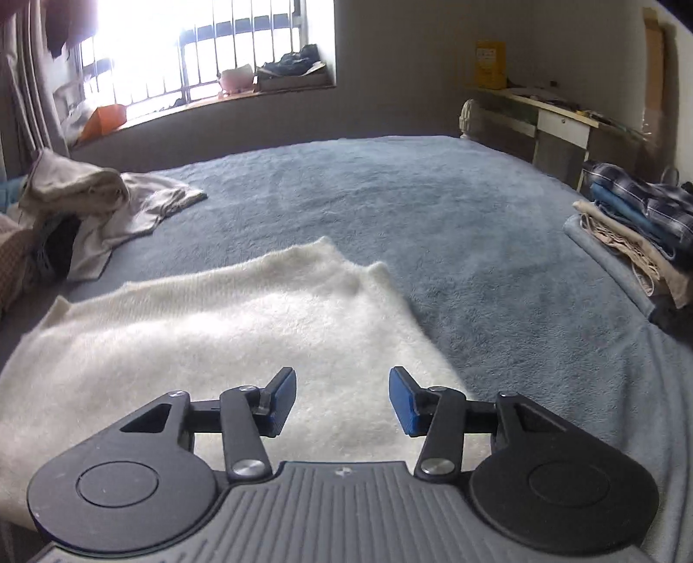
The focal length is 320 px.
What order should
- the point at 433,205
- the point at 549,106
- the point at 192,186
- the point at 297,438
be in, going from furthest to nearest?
the point at 549,106, the point at 192,186, the point at 433,205, the point at 297,438

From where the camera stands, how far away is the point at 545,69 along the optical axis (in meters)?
1.214

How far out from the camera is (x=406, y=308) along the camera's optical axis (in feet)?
0.849

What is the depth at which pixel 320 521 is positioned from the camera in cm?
4.4

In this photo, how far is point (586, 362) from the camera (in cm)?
23.9

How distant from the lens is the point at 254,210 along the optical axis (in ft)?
1.646

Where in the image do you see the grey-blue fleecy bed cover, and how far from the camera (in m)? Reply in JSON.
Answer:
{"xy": [455, 208], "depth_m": 0.484}

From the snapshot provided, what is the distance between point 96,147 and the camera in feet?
3.763

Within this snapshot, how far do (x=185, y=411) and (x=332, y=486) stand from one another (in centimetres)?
5.0

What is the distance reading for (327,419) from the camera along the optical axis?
19.2 centimetres

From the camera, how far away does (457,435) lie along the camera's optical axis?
7.2cm

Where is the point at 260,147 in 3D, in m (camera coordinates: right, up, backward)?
(-0.406, 0.723, -1.421)

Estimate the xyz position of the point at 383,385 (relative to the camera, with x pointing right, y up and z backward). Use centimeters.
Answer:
(2.6, -5.9, -20.8)

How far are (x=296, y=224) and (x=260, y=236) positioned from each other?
0.055 metres

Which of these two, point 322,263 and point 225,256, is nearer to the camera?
point 322,263

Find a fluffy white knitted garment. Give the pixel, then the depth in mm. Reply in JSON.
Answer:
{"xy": [208, 338], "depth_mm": 241}

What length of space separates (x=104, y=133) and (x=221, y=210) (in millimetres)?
1382

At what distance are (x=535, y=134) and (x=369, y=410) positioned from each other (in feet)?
4.818

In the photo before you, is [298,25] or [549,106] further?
[298,25]
